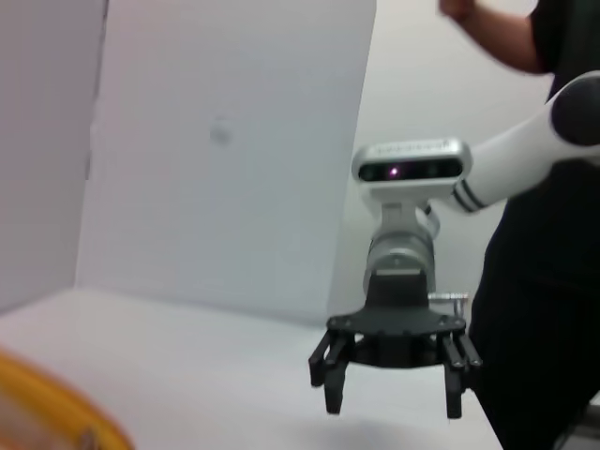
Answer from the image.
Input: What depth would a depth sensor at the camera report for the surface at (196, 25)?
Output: 34.2 in
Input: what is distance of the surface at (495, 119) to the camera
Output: 62.6 in
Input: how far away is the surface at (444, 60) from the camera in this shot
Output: 62.3 in
